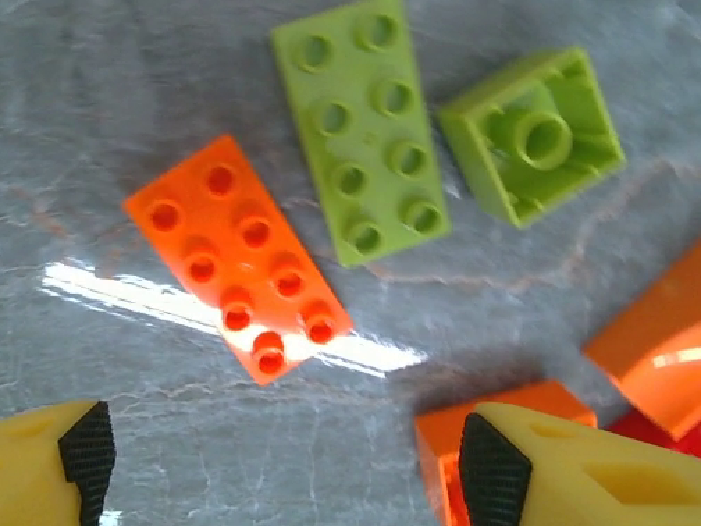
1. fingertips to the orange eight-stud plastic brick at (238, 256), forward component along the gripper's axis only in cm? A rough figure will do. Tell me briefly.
About 5 centimetres along the axis.
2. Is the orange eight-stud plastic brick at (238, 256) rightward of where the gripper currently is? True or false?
False.
